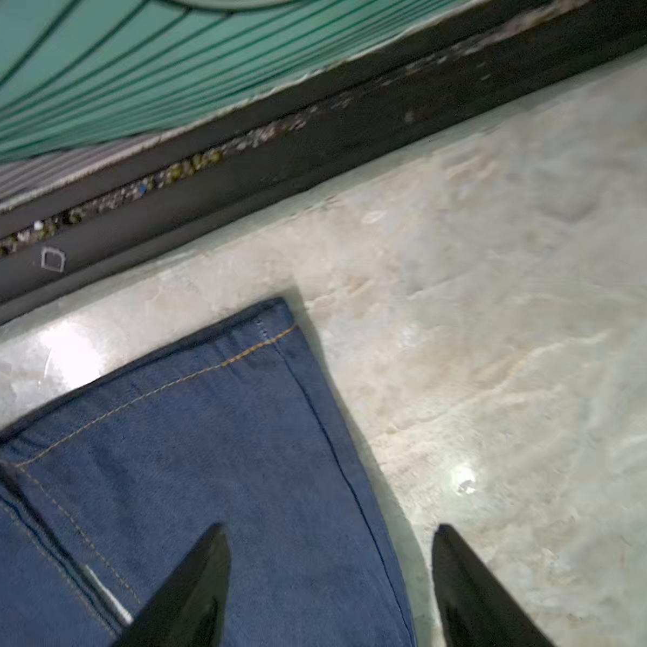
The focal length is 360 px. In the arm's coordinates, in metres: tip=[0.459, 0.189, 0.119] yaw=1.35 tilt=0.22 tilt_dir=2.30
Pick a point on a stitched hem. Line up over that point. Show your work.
Stitched hem: pixel (288, 331)
Spot straight below the gripper: (300, 380)
Offset right in the picture ≈ -0.006 m
Offset up in the picture ≈ 0.026 m
Picture right, in the arm's axes = (cos(yaw), sin(yaw)) = (cos(1.35), sin(1.35)) = (0.219, 0.976)
Picture up, in the arm's axes = (-sin(yaw), cos(yaw)) = (-0.976, 0.219)
Move = offset right × picture right + offset up × picture up = -0.006 × (0.219, 0.976) + 0.026 × (-0.976, 0.219) = (-0.027, 0.000) m
Goal = tip + move = (0.459, 0.189) + (-0.027, 0.000) = (0.432, 0.189) m
Distance to move = √((-0.027)² + 0.000²) = 0.027 m
Lined up already (within 0.02 m)? 0.027 ≥ 0.02, so no
